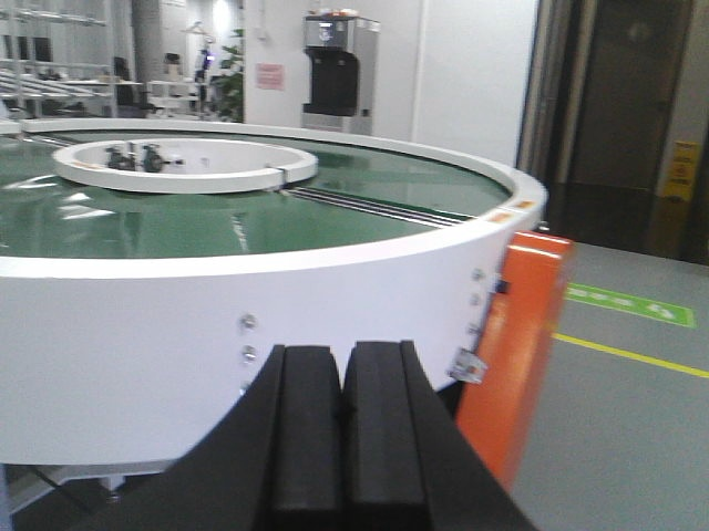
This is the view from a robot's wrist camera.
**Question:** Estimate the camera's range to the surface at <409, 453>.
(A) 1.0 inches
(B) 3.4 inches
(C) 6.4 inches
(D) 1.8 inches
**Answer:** B

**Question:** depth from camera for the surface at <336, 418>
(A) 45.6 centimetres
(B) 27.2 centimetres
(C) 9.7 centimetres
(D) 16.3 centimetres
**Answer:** C

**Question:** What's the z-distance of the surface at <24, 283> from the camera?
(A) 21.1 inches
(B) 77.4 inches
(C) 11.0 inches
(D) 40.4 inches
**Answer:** A

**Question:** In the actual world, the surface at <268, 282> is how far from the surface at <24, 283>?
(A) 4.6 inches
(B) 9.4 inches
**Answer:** B

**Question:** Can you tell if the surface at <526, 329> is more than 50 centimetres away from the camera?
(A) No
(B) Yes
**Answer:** B

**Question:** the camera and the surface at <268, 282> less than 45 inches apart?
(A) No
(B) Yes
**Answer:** B

